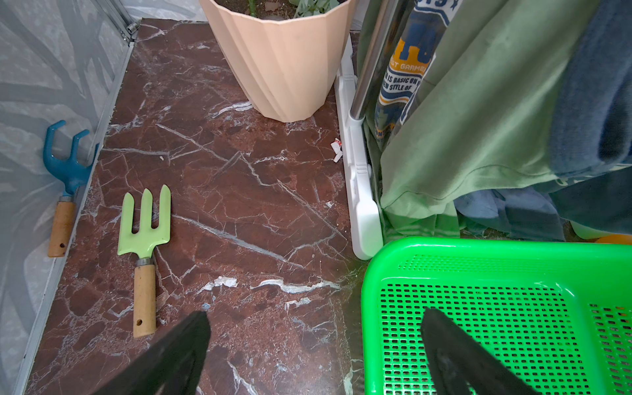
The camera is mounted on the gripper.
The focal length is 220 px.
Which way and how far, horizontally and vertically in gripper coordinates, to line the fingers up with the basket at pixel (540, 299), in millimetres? right: 334 and down: 186
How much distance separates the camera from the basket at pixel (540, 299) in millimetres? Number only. 325
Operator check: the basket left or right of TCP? right
